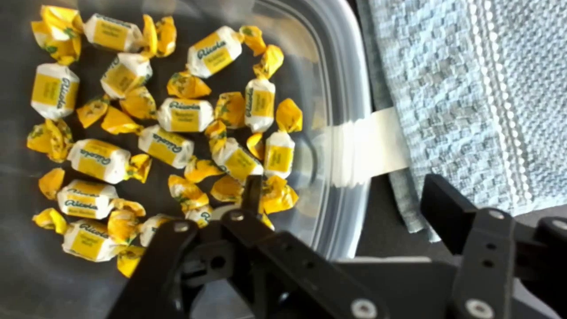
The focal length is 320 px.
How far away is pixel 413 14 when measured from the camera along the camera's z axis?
16.8cm

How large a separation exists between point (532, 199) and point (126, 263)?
22.9cm

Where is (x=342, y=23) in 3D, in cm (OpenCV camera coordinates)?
(2.1, -5.0, 11.8)

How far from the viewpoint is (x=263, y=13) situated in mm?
148

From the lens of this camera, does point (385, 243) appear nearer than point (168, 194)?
No

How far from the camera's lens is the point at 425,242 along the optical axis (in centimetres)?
19.1

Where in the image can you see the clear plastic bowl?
[350, 79]

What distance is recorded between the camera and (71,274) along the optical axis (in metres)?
0.162

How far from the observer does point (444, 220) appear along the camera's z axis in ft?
0.459

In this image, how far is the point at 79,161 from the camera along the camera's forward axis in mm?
151

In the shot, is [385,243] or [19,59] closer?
[19,59]

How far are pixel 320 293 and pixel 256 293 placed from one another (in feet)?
0.112

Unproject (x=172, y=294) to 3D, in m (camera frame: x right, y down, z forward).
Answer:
(-0.029, 0.034, 0.082)

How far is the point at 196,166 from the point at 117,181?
3.7 cm

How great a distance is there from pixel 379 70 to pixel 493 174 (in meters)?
0.089

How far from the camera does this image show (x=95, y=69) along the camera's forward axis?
6.12 inches

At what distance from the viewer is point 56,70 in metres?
0.146
